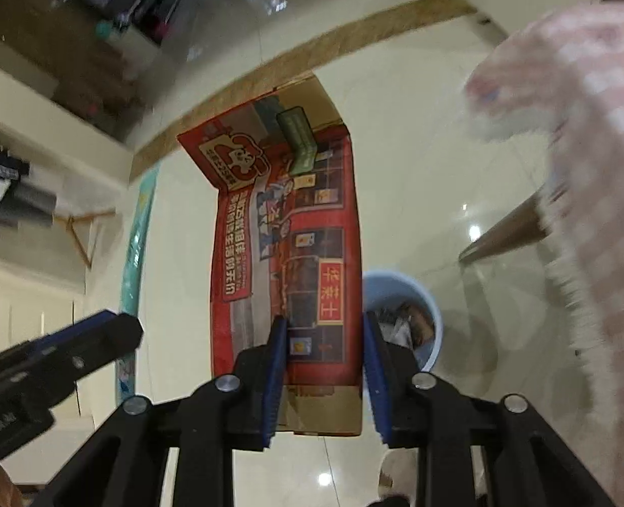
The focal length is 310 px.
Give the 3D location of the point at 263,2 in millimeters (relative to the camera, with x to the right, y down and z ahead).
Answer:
(-376, -1832, 1701)

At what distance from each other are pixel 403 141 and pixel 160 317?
117.7 cm

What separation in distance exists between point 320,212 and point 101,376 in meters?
1.862

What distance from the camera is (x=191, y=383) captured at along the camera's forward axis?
104.3 cm

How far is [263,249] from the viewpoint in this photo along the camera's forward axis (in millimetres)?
154

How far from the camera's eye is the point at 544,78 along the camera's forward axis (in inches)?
5.47

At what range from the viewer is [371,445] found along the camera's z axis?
0.726m

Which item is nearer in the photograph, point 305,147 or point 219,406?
point 219,406

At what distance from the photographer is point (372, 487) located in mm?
683

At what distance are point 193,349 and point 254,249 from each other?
3.538 ft

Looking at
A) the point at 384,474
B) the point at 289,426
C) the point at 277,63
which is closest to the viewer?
the point at 289,426

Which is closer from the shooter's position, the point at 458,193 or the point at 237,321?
the point at 237,321

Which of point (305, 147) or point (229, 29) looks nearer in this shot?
point (305, 147)

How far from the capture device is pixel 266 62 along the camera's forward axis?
1.381 m

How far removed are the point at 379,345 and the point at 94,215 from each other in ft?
7.051

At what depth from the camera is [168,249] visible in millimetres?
1289

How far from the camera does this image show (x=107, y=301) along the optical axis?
1472 mm

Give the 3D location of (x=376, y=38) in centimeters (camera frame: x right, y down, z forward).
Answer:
(27.8, -95.2, 111.5)

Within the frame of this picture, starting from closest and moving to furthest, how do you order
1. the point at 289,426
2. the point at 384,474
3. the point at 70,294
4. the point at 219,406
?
the point at 219,406, the point at 289,426, the point at 384,474, the point at 70,294

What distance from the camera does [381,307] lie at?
751 mm

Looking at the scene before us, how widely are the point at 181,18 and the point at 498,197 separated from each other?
3.551 metres

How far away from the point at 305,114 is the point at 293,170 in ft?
0.103

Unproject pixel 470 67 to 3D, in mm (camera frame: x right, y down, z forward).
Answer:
(583, -688, 886)
